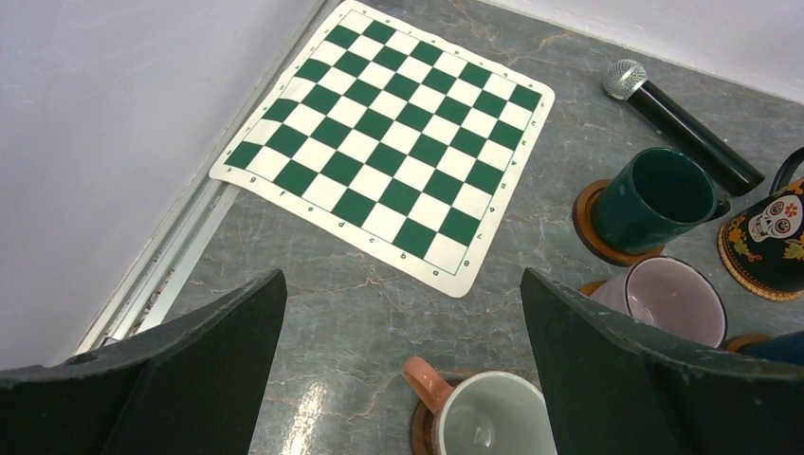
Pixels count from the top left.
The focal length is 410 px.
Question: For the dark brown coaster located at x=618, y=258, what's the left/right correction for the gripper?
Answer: 0.233 m right, approximately.

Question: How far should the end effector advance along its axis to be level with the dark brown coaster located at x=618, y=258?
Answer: About 0.179 m along the axis.

